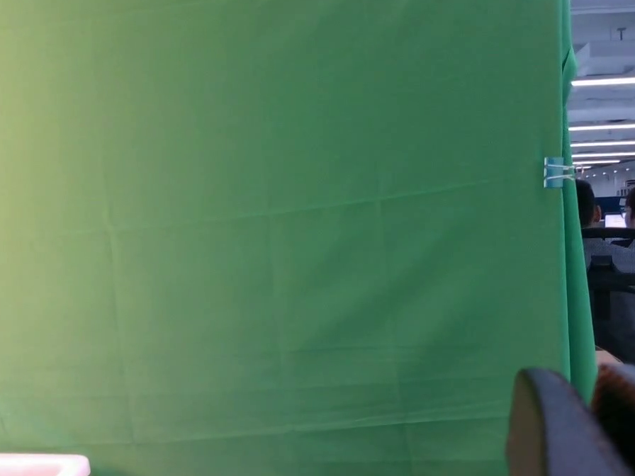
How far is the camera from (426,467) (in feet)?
2.37

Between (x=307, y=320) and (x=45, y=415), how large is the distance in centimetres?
34.6

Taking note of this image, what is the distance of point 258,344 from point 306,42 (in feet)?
1.12

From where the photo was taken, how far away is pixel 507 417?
70.0 centimetres

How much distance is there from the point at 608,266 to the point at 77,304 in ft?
6.79

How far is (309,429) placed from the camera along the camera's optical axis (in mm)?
740

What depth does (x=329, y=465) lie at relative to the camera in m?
0.74

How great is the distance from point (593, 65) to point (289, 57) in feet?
18.02

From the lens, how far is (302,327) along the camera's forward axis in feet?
2.40

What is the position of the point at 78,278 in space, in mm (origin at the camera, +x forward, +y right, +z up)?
(772, -282, -47)

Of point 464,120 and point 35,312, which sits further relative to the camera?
point 35,312

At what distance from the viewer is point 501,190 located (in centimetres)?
67.9

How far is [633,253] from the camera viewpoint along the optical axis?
2.32m

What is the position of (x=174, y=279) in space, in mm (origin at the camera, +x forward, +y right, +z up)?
(751, -165, -48)

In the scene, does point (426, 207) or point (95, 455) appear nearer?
point (426, 207)

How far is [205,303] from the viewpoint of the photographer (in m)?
0.75

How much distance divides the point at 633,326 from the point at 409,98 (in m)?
2.00

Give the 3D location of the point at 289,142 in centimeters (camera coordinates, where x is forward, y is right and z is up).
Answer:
(71.4, -3.1, 10.6)

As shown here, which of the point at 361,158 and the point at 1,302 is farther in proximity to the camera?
the point at 1,302

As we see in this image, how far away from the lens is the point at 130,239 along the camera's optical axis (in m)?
0.76

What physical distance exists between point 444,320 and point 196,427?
0.32 meters
